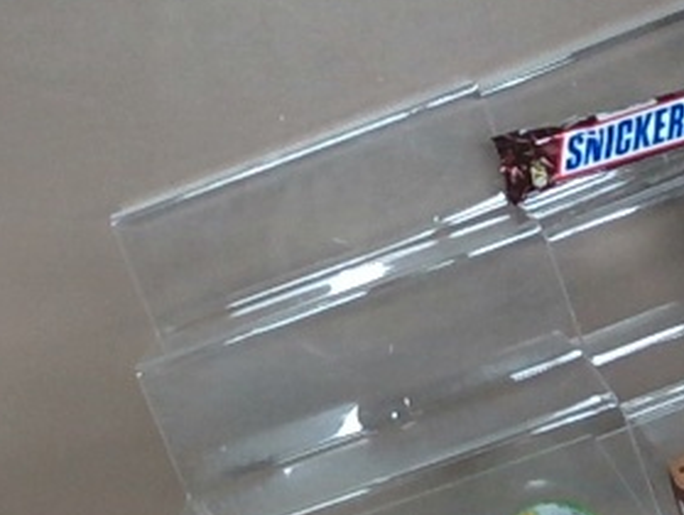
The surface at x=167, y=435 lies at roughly 58.7 cm from the camera.
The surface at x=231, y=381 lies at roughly 57.0 cm from the camera.
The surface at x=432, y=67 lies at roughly 56.2 cm from the camera.
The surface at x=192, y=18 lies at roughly 56.2 cm from the camera.
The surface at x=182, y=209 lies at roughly 57.4 cm from the camera.
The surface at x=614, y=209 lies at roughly 56.7 cm from the camera.
